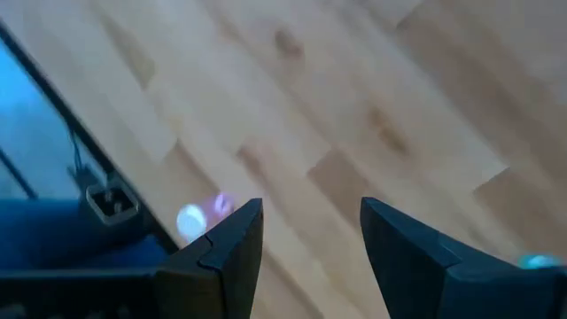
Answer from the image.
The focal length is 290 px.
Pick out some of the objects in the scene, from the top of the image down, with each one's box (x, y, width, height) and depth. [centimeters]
1. black power outlet box: [85, 178, 55, 48], 31.8 cm
2. teal object: [519, 254, 43, 15], 23.2 cm

